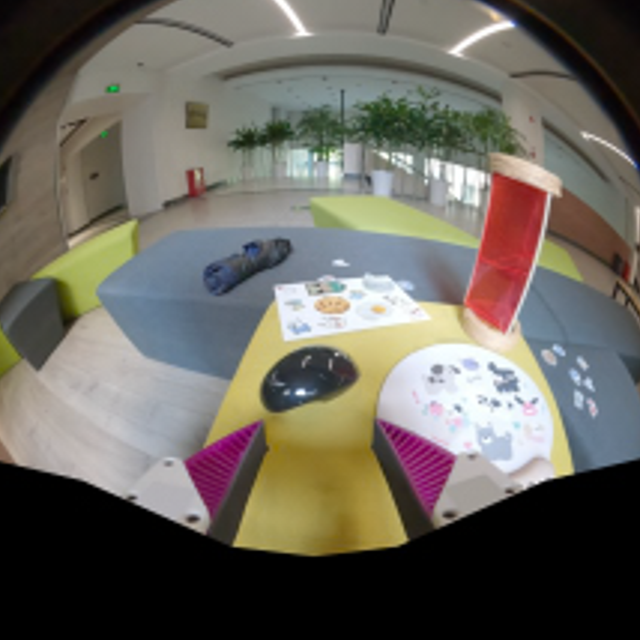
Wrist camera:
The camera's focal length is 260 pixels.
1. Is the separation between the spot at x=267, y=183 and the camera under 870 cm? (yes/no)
Yes
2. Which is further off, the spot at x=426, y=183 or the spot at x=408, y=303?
The spot at x=426, y=183
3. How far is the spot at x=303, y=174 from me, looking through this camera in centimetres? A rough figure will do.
Around 518 cm
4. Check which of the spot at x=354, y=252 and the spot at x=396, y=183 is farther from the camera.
The spot at x=396, y=183
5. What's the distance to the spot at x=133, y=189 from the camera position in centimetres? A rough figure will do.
Around 331 cm
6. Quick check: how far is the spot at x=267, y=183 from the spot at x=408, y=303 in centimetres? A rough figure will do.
Around 504 cm
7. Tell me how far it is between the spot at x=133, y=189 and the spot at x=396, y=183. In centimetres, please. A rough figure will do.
Around 476 cm
